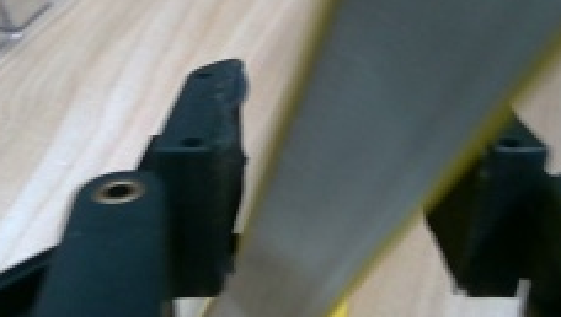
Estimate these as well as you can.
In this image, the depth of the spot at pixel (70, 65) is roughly 25 cm.
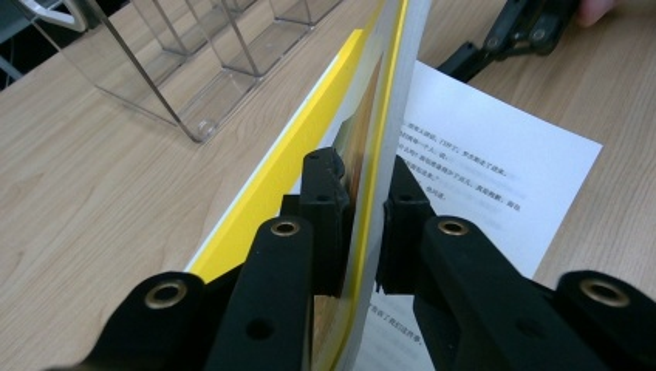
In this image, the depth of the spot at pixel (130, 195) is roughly 25 cm.
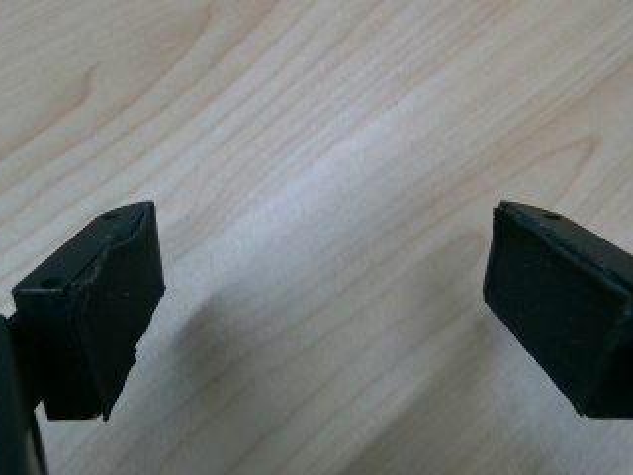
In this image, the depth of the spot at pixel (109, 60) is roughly 15 cm.
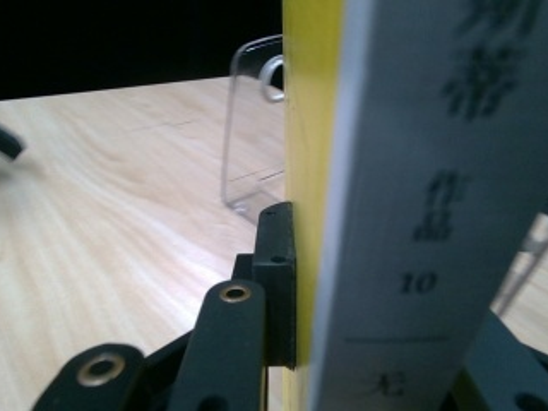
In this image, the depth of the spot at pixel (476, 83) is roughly 3 cm.
